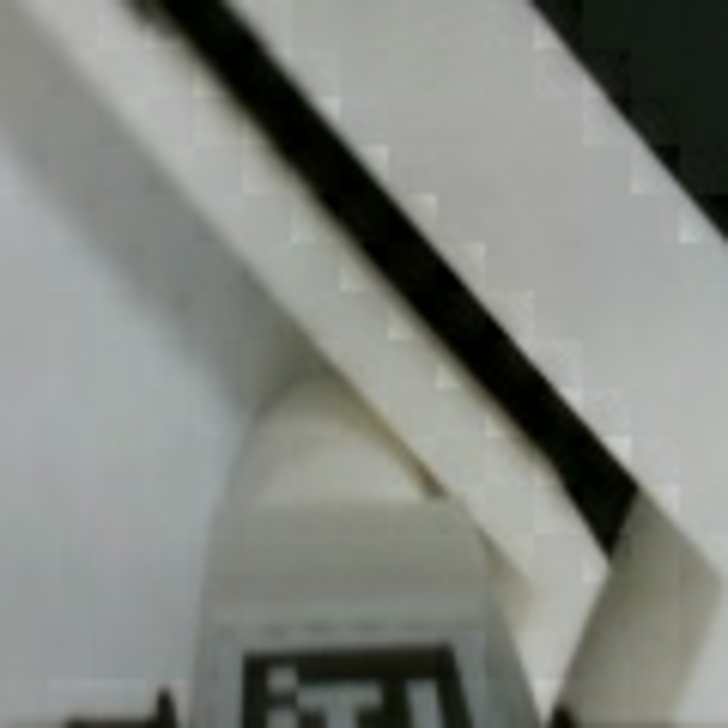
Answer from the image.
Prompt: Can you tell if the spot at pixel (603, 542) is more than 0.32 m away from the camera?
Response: Nope

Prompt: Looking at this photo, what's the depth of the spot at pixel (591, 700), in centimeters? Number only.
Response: 14.3

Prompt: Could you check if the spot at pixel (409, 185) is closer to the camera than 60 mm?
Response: Nope

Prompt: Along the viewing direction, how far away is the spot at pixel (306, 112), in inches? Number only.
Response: 5.2

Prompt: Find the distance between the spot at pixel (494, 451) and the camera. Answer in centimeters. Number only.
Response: 12.8

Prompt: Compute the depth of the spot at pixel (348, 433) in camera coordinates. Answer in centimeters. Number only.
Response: 13.3

